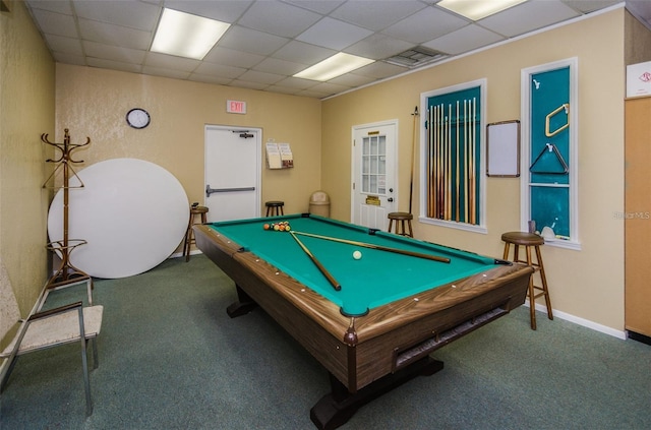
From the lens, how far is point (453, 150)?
3875 millimetres

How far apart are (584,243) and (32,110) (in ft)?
16.2

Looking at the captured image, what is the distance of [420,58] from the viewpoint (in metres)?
3.90

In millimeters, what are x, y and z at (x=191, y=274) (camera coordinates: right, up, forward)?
(-1655, -743, 4242)

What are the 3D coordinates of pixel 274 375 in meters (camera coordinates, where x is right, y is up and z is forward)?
(-0.32, -1.02, 2.17)

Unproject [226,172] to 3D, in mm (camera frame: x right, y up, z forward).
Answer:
(-1577, 679, 5449)

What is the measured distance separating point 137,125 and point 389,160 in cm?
346

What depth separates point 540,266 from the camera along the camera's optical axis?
295 centimetres

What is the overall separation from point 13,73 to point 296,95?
3.96 meters

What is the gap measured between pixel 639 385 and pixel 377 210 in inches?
134

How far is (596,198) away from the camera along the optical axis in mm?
2762

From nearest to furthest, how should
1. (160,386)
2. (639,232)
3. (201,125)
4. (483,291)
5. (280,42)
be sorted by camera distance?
(483,291), (160,386), (639,232), (280,42), (201,125)

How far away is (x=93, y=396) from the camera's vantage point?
1.95m

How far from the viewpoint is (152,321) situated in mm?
2934

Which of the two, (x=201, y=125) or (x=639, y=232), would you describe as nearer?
(x=639, y=232)

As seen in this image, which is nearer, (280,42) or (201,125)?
(280,42)

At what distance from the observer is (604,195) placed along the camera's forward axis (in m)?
2.71

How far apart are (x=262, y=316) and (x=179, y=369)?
871 millimetres

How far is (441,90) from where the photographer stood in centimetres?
395

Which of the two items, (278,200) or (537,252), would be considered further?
(278,200)

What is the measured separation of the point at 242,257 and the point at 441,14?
8.28ft

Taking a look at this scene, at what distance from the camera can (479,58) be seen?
3.56 m

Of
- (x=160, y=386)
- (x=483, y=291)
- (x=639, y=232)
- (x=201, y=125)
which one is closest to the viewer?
(x=483, y=291)
